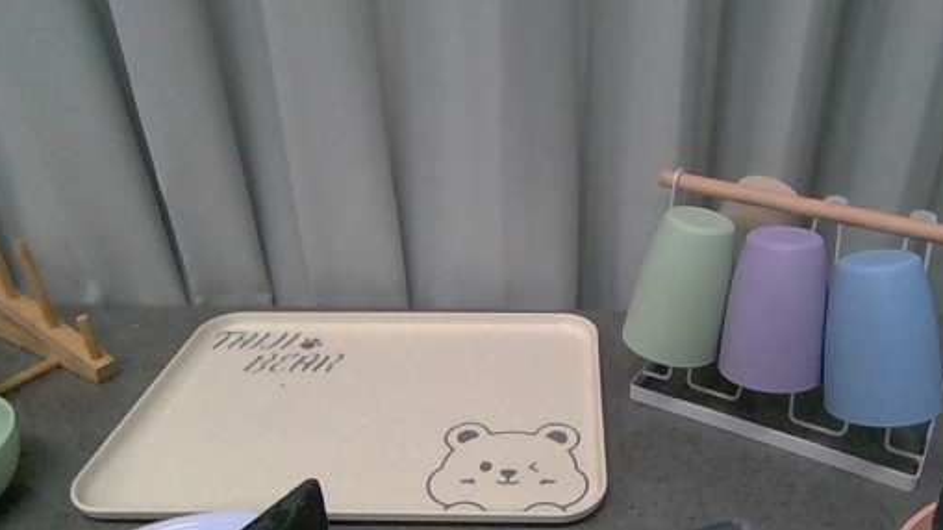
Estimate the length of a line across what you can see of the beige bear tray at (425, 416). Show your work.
Actual span ≈ 38.6 cm
Edges: (127, 415), (601, 418)
Span in pixels = sqrt((601 - 127)^2 + (418 - 415)^2) = 474 px
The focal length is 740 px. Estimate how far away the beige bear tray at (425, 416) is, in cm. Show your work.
Distance = focal length * actual span / span in pixels = 740 * 38.6 / 474 = 60.3 cm
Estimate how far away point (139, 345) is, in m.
0.706
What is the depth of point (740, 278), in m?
0.533
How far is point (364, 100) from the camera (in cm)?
65.3
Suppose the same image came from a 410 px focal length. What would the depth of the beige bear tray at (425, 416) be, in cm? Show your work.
Distance = focal length * actual span / span in pixels = 410 * 38.6 / 474 = 33.4 cm
